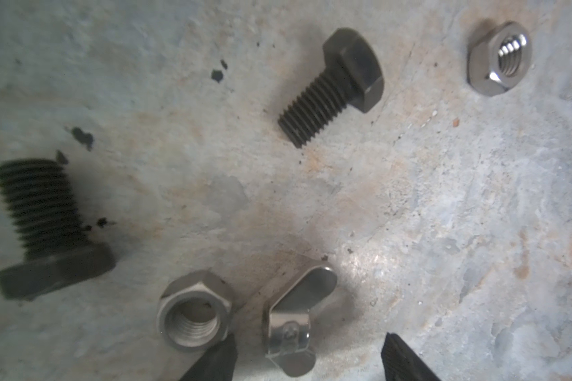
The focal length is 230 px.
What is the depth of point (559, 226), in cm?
13.2
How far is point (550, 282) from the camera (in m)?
0.140
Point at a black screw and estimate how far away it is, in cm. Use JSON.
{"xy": [351, 79], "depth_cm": 7.2}
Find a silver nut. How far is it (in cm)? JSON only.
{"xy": [501, 54], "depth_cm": 9.5}
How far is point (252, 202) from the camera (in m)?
0.089
